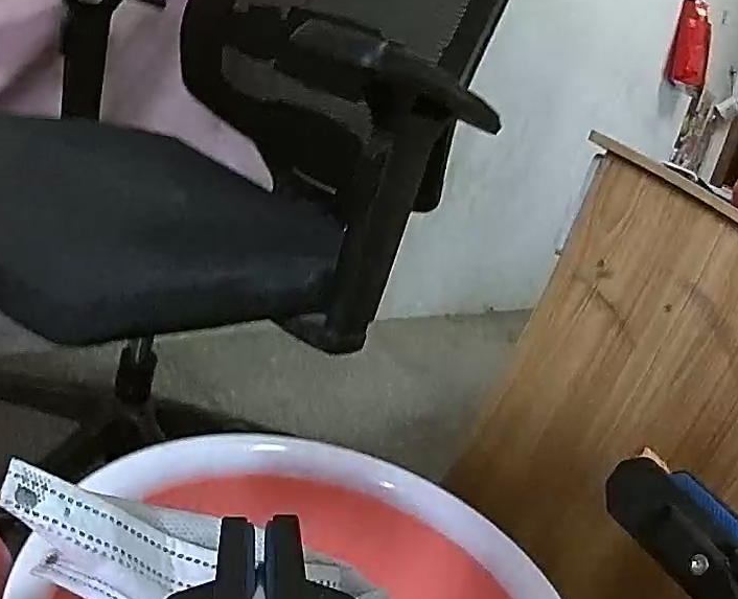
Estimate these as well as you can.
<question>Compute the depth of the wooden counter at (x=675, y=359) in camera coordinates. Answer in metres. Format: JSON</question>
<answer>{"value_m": 0.65}</answer>
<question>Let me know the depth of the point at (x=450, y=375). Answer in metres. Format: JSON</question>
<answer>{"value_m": 1.73}</answer>
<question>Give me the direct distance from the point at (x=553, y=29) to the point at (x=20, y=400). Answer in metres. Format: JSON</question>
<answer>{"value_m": 1.71}</answer>
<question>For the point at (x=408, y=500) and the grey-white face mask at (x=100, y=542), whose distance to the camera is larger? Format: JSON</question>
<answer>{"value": "point at (x=408, y=500)"}</answer>
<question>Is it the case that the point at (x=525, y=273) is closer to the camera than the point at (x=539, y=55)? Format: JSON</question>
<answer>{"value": false}</answer>
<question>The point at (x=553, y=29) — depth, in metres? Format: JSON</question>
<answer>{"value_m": 1.75}</answer>
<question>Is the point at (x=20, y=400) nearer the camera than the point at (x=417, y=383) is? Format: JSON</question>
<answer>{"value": true}</answer>
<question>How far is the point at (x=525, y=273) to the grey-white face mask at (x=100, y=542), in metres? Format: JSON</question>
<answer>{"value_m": 2.31}</answer>
